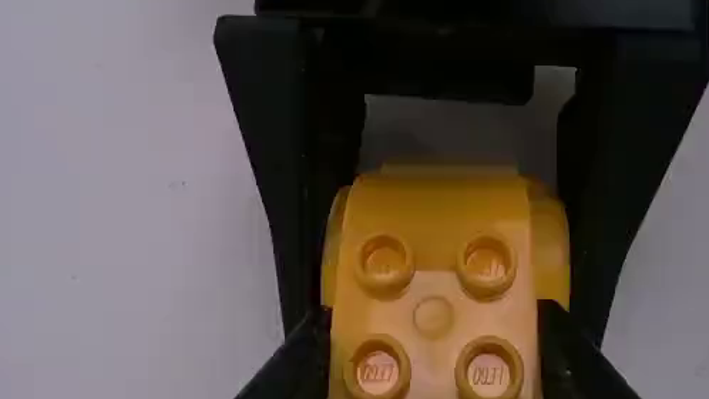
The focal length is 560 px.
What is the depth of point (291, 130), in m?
0.114
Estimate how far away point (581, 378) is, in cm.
6.7
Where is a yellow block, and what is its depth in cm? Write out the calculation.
Pixel: (442, 257)
Endpoints: (334, 317), (536, 322)
Apparent size = sqrt((536 - 334)**2 + (322 - 317)**2) = 202 px
Physical size ~ 3.2 cm
Distance = focal length * physical size / apparent size = 560 * 3.2 / 202 = 8.9 cm
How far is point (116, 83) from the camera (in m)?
0.191
